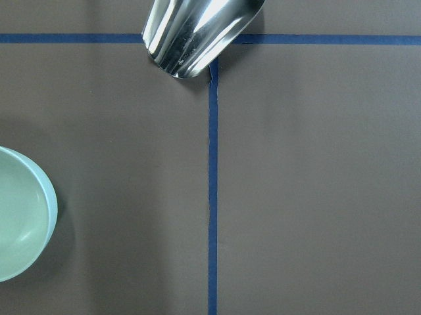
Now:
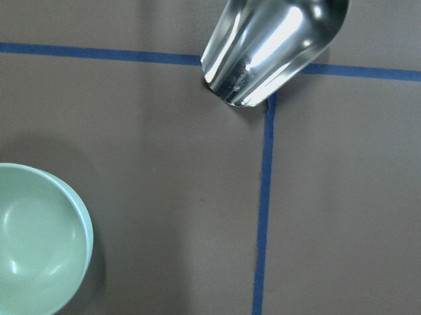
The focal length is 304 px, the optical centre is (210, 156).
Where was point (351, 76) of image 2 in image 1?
[285, 43]
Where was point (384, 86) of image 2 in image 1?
[317, 51]
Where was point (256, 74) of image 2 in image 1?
[197, 46]
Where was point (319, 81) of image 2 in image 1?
[256, 50]
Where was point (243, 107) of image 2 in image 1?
[187, 79]
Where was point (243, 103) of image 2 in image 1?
[186, 72]
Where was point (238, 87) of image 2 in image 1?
[182, 61]
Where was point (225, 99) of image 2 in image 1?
[170, 72]
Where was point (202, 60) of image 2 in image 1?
[144, 36]
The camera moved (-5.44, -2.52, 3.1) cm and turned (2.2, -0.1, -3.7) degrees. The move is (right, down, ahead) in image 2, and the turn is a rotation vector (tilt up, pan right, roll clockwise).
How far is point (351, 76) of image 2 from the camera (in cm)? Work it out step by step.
Match in image 1: (285, 43)
Lens distortion: small
Corrected for the turn = (285, 43) rotated by (-2.2, 0.1, 3.7) degrees = (291, 61)
Shift in x = 291 − 351 = -60 px
Pixels from centre = 291 − 210 = 81 px
Depth = (focal length × move right − pixels from centre × move ahead) / shift = (304 × (-5.44) − 81 × 3.1) / (-60) = (-1653.76 − 251.1) / (-60) = -1904.86 / (-60) = 31.7 cm
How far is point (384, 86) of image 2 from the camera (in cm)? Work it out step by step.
Match in image 1: (317, 51)
Lens distortion: small
Corrected for the turn = (317, 51) rotated by (-2.2, 0.1, 3.7) degrees = (322, 71)
Shift in x = 322 − 384 = -62 px
Pixels from centre = 322 − 210 = 112 px
Depth = (focal length × move right − pixels from centre × move ahead) / shift = (304 × (-5.44) − 112 × 3.1) / (-62) = (-1653.76 − 347.2) / (-62) = -2000.96 / (-62) = 32.3 cm
